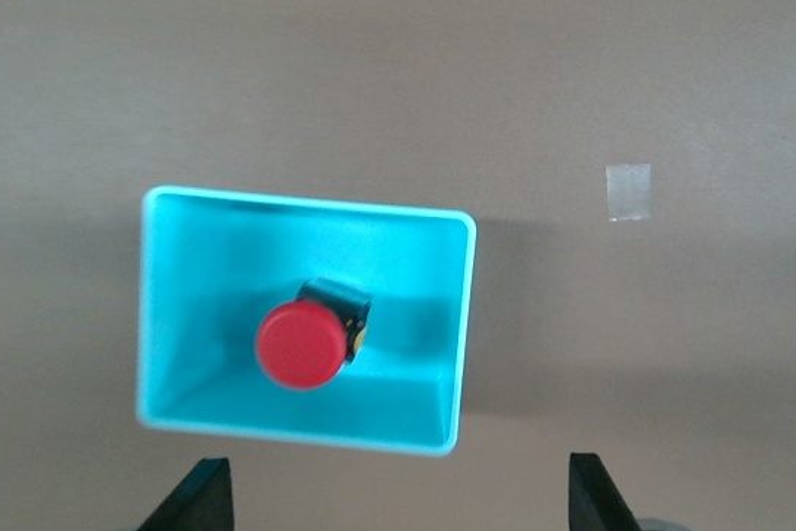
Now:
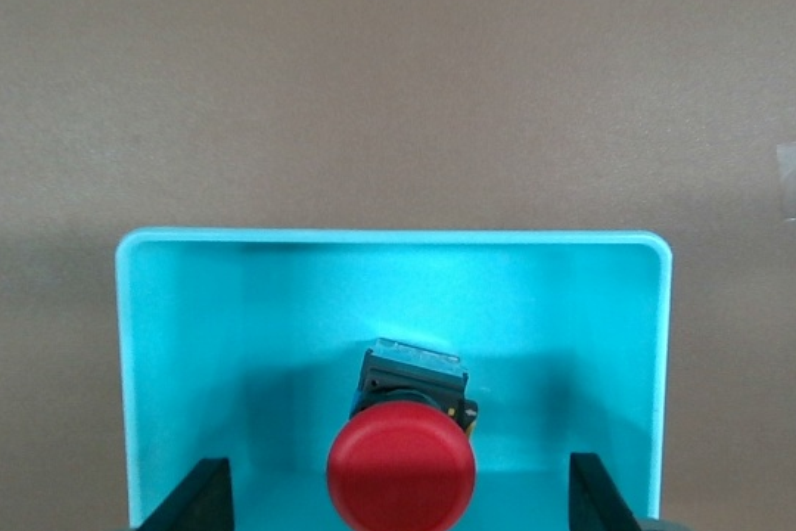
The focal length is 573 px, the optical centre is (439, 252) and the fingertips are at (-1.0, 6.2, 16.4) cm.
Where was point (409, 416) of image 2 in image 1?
[306, 309]
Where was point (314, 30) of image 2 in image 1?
[289, 63]
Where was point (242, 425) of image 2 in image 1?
[221, 329]
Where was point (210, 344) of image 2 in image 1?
[202, 268]
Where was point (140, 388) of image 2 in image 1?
[152, 287]
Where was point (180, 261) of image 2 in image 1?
[186, 210]
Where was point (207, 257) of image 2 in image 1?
[205, 209]
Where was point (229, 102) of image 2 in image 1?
[229, 108]
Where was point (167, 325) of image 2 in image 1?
[173, 249]
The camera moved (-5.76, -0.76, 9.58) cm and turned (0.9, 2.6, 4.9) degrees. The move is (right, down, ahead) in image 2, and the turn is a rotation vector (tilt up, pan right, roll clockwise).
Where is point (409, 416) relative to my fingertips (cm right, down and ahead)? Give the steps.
Same point in image 1: (306, 309)
Lens distortion: small
With the camera's turn undone = (306, 309) rotated by (-0.9, -2.6, -4.9) degrees = (284, 331)
Disparity in x = 284 - 409 = -125 px
Pixels from centre = 284 - 439 = -155 px
Depth = (focal length * move right - pixels from centre * move ahead) / disparity = (573 * (-5.76) - (-155) * 9.58) / (-125) = (-3300.48 - (-1484.9)) / (-125) = -1815.58 / (-125) = 14.5 cm
Right of the camera = (x - centre x) * depth / focal length = (409 - 439) * 14.5 / 573 = -0.8 cm
Down from the camera = (y - centre y) * depth / focal length = (416 - 252) * 14.5 / 573 = 4.2 cm
From the fingertips = (right, down, depth) - fingertips = (-0.8, 4.2, 14.5) - (-1.0, 6.2, 16.4) = (0.2, -2.0, -1.9) cm
If I closed now, would that point be between the fingertips? no
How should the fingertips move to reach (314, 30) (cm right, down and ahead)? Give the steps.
Same point in image 1: (289, 63)
Lens distortion: small
With the camera's turn undone = (289, 63) rotated by (-0.9, -2.6, -4.9) degrees = (246, 85)
Disparity in x = 246 - 314 = -68 px
Pixels from centre = 246 - 439 = -193 px
Depth = (focal length * move right - pixels from centre * move ahead) / disparity = (573 * (-5.76) - (-193) * 9.58) / (-68) = (-3300.48 - (-1848.94)) / (-68) = -1451.54 / (-68) = 21.3 cm
Right of the camera = (x - centre x) * depth / focal length = (314 - 439) * 21.3 / 573 = -4.6 cm
Down from the camera = (y - centre y) * depth / focal length = (30 - 252) * 21.3 / 573 = -8.3 cm
From the fingertips = (right, down, depth) - fingertips = (-4.6, -8.3, 21.3) - (-1.0, 6.2, 16.4) = (-3.6, -14.5, 4.9) cm
If I closed now, would that point be between the fingertips? no
